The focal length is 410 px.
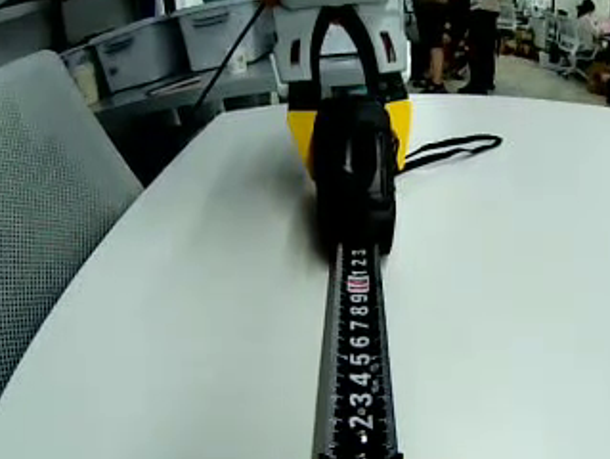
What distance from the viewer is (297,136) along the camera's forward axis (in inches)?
10.37

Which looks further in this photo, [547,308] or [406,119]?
[406,119]

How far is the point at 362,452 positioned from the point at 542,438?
0.075 metres

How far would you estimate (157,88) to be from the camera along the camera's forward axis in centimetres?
118.0

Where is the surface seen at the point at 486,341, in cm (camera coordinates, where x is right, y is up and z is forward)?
(8.5, -5.2, 17.1)

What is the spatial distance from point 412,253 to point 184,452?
0.550ft

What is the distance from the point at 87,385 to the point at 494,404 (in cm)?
19.9

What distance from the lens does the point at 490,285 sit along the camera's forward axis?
20.3 cm

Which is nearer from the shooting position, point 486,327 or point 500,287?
point 486,327

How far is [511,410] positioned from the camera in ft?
0.450

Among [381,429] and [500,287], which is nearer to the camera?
[381,429]

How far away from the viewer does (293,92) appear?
262 millimetres

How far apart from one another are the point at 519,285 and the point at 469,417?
0.092 m

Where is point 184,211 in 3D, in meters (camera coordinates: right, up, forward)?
(-0.102, 0.017, 0.330)

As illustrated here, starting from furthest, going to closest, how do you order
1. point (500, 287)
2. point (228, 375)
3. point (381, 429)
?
1. point (500, 287)
2. point (228, 375)
3. point (381, 429)

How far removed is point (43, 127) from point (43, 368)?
0.699 feet

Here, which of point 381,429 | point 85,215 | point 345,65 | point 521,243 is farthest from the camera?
point 345,65

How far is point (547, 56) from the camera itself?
406.7 centimetres

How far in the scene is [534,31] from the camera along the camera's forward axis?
4.193 meters

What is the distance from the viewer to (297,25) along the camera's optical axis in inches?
10.07

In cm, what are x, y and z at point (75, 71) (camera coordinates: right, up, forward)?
(-85.5, 59.2, 123.5)

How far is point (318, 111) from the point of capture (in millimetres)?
248

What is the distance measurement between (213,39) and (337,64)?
1.527 ft
